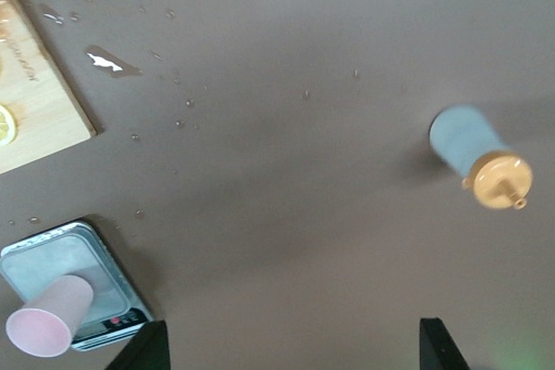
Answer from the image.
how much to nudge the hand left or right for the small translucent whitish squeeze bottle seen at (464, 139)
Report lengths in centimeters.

16.8 centimeters right, approximately.

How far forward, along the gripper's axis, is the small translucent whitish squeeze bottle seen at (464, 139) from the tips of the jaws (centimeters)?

Approx. 31.0 centimeters.

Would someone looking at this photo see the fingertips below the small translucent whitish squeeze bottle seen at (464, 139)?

Yes.

